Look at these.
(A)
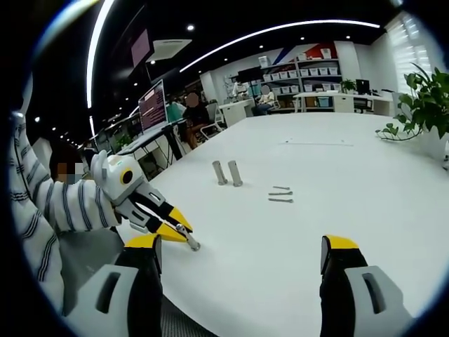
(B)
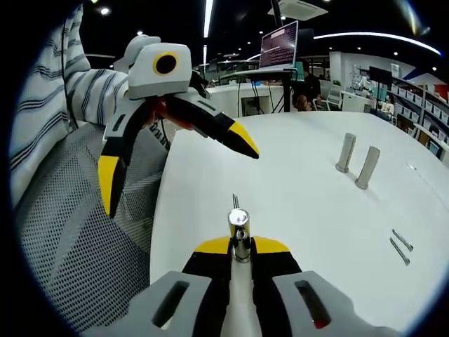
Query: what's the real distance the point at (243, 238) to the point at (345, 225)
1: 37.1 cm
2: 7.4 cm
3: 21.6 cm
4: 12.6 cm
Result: 4
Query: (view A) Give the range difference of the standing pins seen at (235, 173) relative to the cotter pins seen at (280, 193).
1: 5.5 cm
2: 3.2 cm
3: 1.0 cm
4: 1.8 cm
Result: 1
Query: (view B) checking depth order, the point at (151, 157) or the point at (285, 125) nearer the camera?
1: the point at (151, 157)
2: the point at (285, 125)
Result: 1
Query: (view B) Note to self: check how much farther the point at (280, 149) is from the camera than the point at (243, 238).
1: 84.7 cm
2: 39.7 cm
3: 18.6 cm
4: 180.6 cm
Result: 3
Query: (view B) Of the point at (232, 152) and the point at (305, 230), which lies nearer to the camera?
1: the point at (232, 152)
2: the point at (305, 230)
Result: 2
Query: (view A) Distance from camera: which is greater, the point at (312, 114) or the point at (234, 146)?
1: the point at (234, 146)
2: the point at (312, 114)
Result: 2
